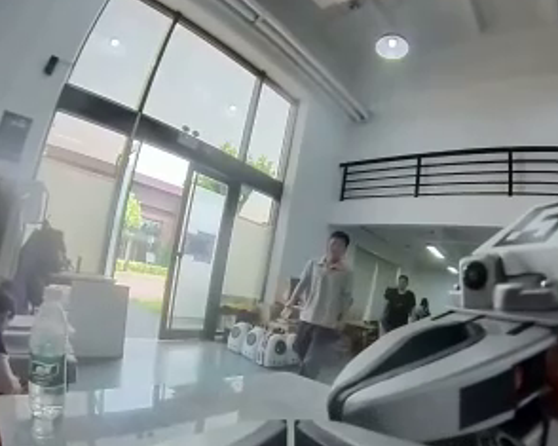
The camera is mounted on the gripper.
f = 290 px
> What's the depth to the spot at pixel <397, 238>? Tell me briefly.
I'd estimate 5.49 m.
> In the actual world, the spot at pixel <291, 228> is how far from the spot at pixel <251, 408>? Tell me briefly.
Around 4.29 m.
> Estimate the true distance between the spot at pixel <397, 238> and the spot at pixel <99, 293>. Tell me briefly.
Straight line: 5.11 m.
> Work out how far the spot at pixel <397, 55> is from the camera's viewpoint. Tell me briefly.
It's roughly 4.30 m from the lens.
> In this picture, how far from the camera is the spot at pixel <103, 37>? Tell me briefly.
About 3.10 m from the camera.
